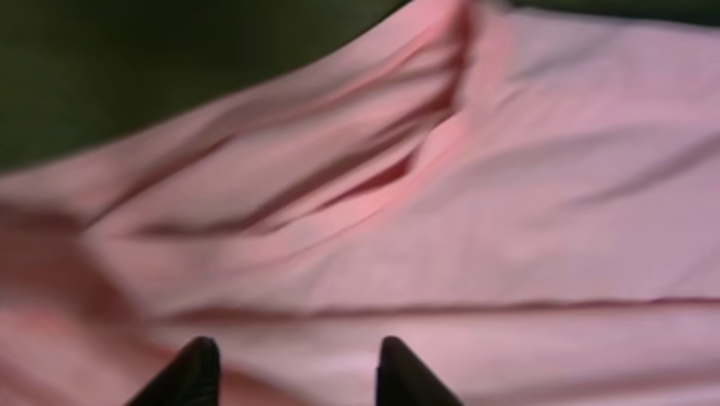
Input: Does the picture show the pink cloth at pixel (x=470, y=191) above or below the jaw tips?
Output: In the picture, the pink cloth at pixel (x=470, y=191) is above the jaw tips.
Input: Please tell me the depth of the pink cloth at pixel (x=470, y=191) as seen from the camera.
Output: The depth is 26 cm.
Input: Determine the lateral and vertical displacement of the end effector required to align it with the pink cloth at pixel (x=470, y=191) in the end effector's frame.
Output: It's 10 cm to the right and 4 cm down.
